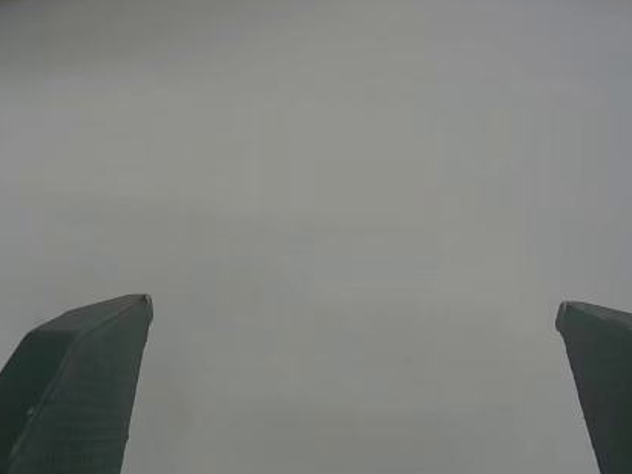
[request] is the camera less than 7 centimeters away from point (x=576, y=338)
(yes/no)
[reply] No.
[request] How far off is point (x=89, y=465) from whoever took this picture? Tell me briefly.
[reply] Close to 7 centimeters.
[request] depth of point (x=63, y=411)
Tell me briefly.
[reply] That's 7 centimeters.
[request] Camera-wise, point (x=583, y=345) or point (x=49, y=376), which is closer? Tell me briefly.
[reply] That's point (x=49, y=376).
